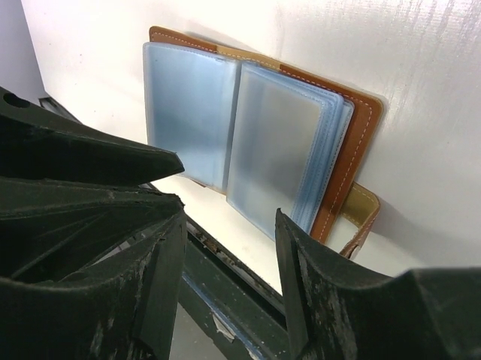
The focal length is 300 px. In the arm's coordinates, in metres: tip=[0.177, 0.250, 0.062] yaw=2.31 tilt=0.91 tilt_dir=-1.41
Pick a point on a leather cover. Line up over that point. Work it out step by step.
Leather cover: at (356, 204)
Spot straight below the gripper: (275, 198)
Offset right in the picture ≈ 0.041 m
Offset up in the picture ≈ 0.007 m (measured parallel to the ground, though from here the point appears below the landing spot)
Picture right, in the arm's axes = (cos(yaw), sin(yaw)) = (cos(2.31), sin(2.31)) = (-0.674, 0.739)
Picture up, in the arm's axes = (-sin(yaw), cos(yaw)) = (-0.739, -0.674)
Move = offset right × picture right + offset up × picture up = 0.041 × (-0.674, 0.739) + 0.007 × (-0.739, -0.674) = (-0.033, 0.026) m
Target = tip + move = (0.177, 0.250) + (-0.033, 0.026) = (0.144, 0.276) m
Length of the move = √((-0.033)² + 0.026²) = 0.042 m
Lined up before moving (within 0.02 m)? 0.042 ≥ 0.02, so no
